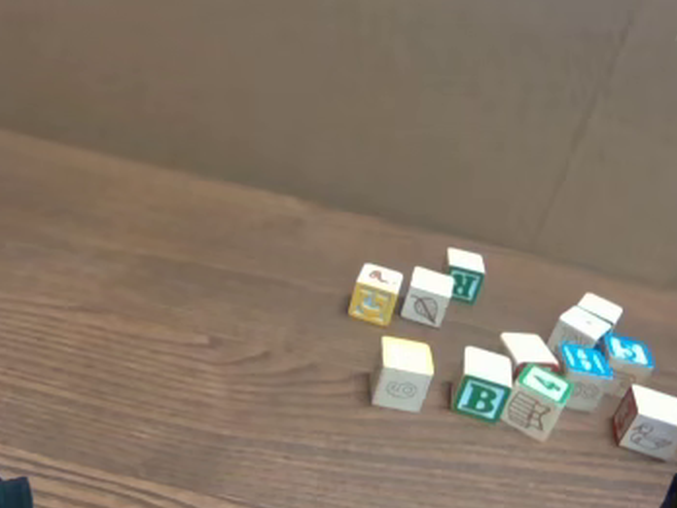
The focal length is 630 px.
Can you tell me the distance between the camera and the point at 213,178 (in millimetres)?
659

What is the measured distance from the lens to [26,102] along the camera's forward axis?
659 mm

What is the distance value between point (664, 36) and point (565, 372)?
319 mm

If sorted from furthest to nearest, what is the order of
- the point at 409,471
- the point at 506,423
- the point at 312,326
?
the point at 312,326 → the point at 506,423 → the point at 409,471

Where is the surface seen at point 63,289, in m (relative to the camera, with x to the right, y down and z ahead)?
(-0.183, 0.023, 0.412)

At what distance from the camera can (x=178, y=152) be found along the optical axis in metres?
0.66

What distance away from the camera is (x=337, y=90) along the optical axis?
0.60 meters

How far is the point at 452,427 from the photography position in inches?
14.78

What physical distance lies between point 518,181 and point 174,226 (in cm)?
32.5

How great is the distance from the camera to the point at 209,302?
0.44m

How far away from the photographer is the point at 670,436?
1.257ft

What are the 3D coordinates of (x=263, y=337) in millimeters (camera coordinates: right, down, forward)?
(-49, 55, 413)

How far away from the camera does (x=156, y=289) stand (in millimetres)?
437

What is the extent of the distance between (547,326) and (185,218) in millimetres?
313

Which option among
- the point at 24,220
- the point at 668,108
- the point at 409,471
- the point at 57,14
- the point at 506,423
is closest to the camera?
the point at 409,471

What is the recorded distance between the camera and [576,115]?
1.901 feet

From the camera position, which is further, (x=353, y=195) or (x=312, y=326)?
(x=353, y=195)

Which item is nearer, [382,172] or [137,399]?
[137,399]

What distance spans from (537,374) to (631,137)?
0.981 ft

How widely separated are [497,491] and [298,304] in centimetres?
19.0

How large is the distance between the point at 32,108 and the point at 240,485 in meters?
0.53

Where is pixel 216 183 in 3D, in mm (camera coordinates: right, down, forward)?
(-119, -68, 618)

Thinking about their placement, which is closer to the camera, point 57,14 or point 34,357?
point 34,357
